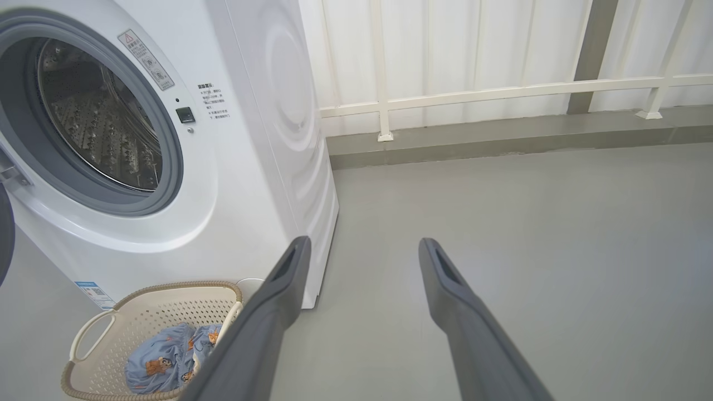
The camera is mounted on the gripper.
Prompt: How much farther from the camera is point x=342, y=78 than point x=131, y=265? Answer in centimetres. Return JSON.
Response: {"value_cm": 55.6}

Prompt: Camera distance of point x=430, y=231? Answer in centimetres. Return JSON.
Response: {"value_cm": 76.9}

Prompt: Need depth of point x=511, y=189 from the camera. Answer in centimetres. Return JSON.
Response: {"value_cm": 88.2}

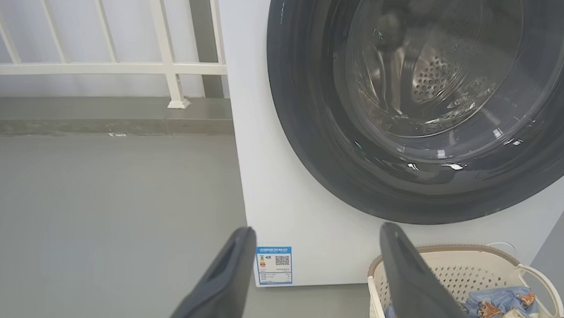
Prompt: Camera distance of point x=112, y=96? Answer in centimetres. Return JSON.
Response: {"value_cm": 137.6}

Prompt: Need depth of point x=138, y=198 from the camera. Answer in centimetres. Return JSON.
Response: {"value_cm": 92.2}

